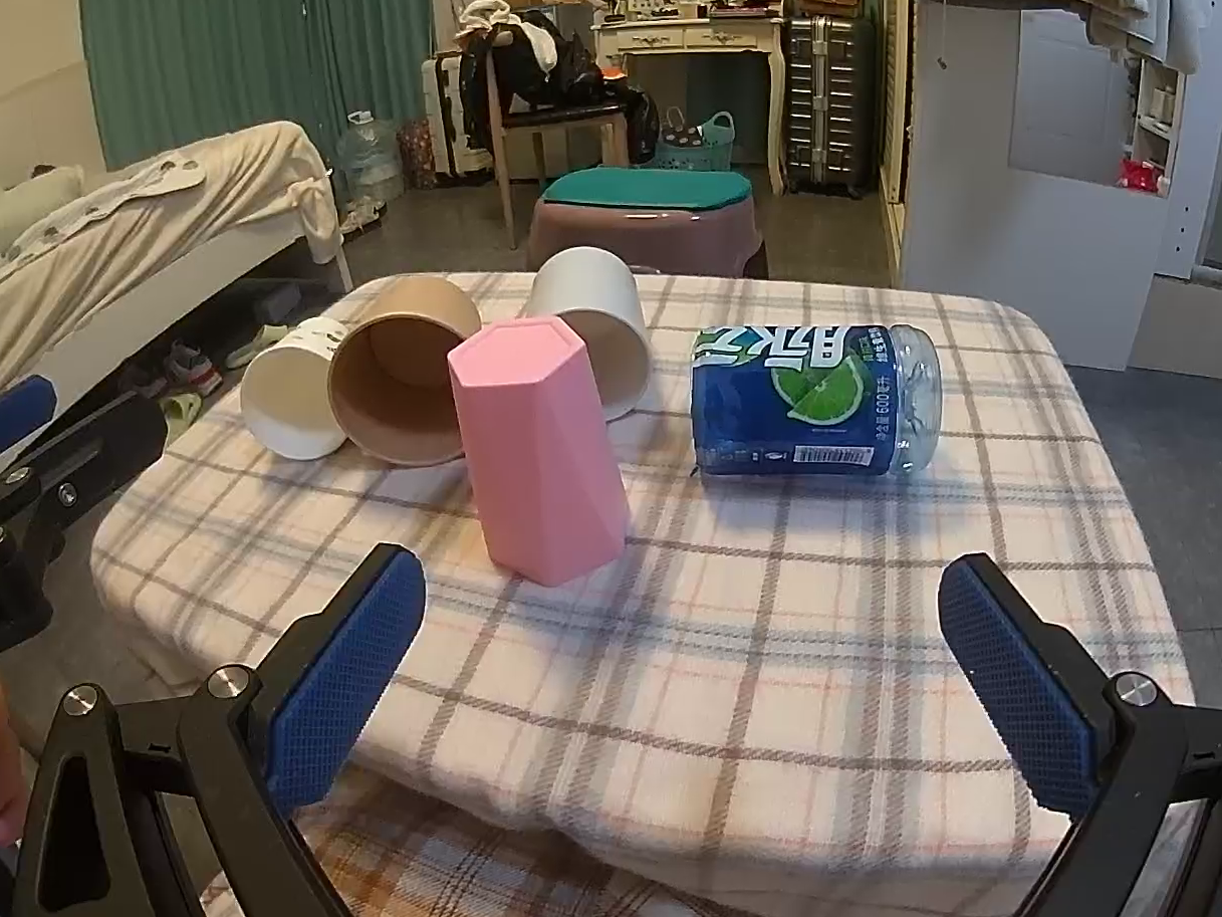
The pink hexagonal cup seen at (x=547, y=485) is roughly 5.4 cm across.
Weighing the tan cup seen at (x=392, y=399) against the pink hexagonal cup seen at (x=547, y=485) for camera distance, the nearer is the pink hexagonal cup.
